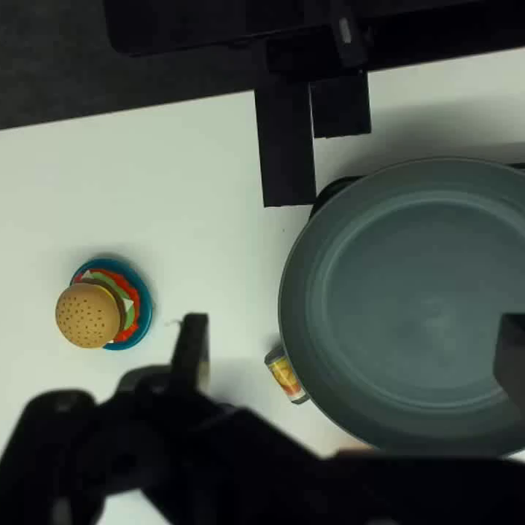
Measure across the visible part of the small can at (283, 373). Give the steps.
Actual size: about 5.7 cm
Edges: (271, 350), (299, 403)
Size in pixels = sqrt((299 - 271)^2 + (403 - 350)^2) = 60 px
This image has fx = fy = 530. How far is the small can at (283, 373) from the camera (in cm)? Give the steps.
Distance from the camera = focal length * actual size / size in pixels = 530 * 5.7 / 60 = 50.4 cm
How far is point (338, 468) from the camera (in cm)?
8.4
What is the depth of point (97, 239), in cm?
56.3
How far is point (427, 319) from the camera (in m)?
0.467
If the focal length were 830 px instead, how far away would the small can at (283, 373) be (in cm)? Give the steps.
Distance from the camera = focal length * actual size / size in pixels = 830 * 5.7 / 60 = 78.8 cm
